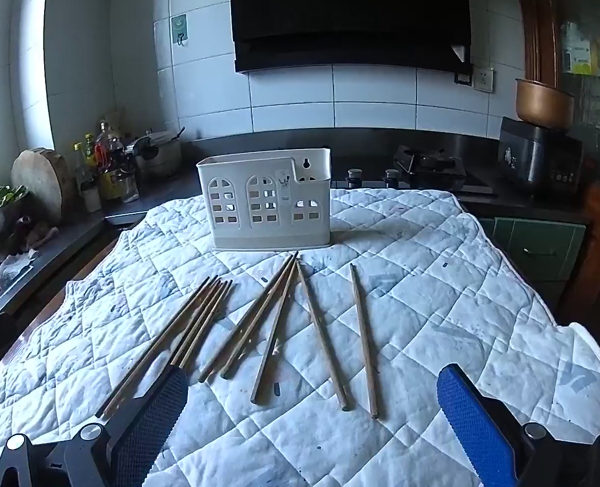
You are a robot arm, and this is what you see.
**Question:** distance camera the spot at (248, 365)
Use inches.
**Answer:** 10.7 inches.

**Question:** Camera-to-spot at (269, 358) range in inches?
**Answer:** 11.0 inches.

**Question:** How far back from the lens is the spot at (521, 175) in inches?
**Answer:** 30.7 inches.

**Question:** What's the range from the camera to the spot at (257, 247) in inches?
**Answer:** 18.8 inches.

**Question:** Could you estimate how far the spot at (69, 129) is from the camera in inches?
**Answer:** 35.1 inches.

